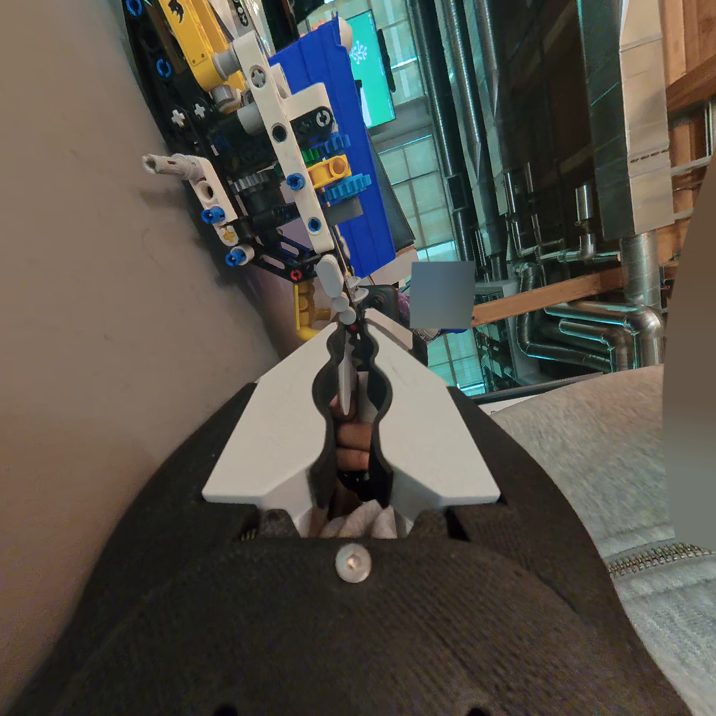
From where the picture was taken, the surface at 600,208 is about 92.1 inches away.
Between the surface at 600,208 and the surface at 143,37, the distance is 124.2 inches.
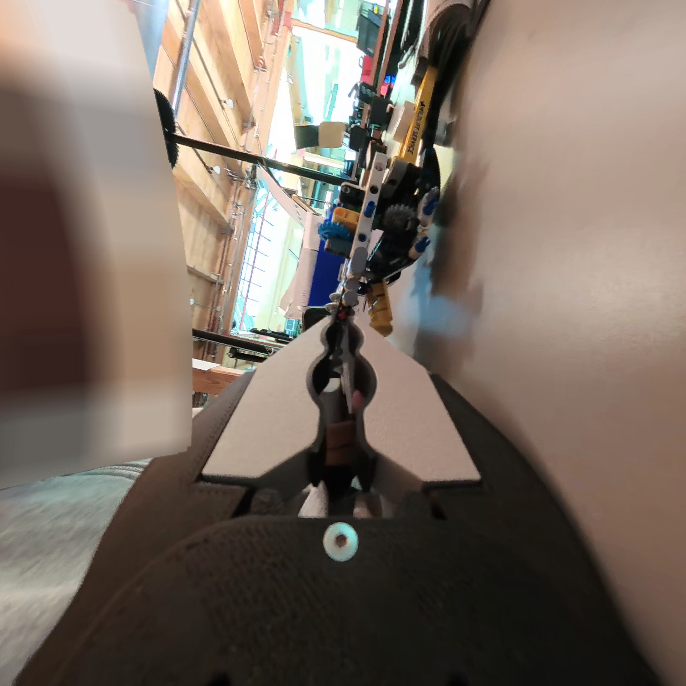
From where the picture was taken, the surface at 342,227 is about 6.5 inches away.
Between the surface at 578,207 and the surface at 657,25, the distance is 1.5 inches.
